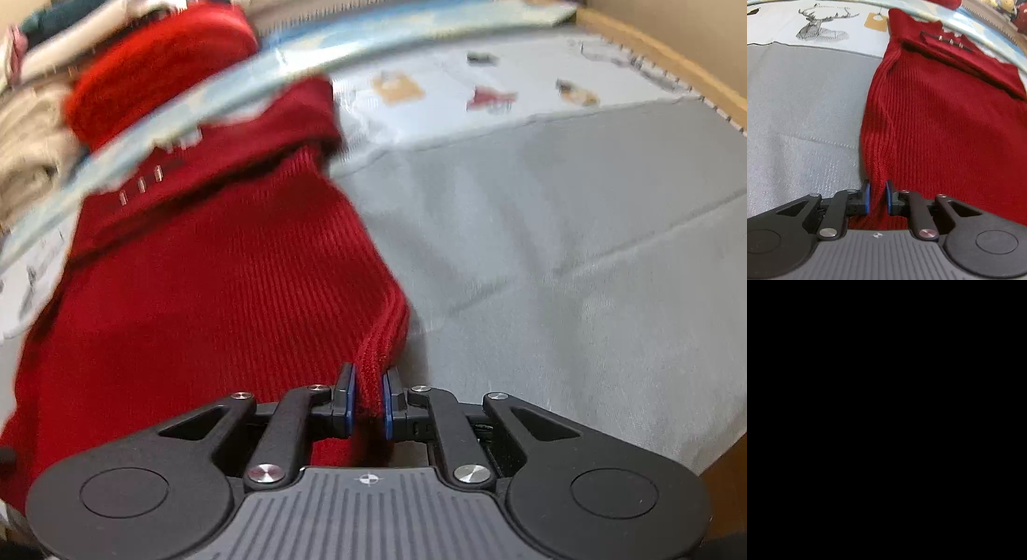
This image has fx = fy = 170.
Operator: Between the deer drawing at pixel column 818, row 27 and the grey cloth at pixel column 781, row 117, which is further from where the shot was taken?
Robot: The deer drawing.
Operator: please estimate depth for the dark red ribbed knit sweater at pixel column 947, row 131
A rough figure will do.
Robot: Approx. 25 centimeters.
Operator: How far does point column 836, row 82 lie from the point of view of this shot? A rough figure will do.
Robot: Approx. 25 centimeters.
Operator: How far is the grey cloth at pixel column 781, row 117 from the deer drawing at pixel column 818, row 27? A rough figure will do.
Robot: Approx. 27 centimeters.
